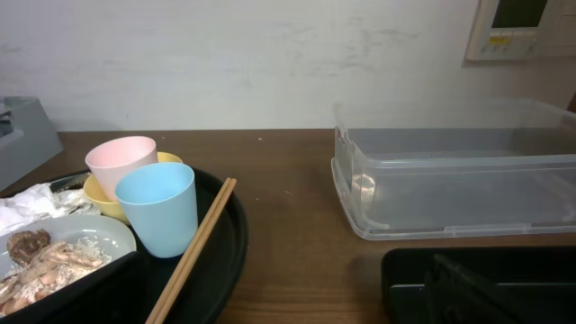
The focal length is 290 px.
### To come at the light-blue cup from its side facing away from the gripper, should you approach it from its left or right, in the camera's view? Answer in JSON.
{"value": "left"}

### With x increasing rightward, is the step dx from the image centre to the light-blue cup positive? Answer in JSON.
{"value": "no"}

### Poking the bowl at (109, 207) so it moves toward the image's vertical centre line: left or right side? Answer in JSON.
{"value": "left"}

